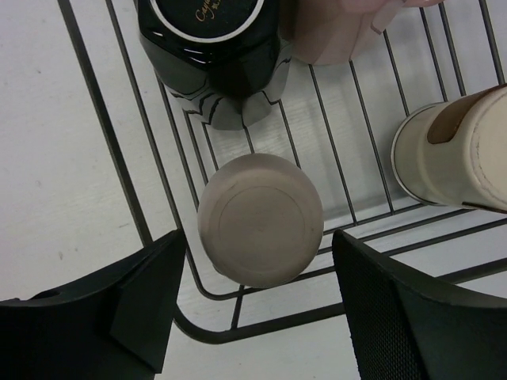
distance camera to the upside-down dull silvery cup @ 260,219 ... 13.1 centimeters
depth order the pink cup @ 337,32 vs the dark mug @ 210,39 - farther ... the pink cup
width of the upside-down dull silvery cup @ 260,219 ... 5.5 centimeters
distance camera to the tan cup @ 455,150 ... 15.7 centimeters
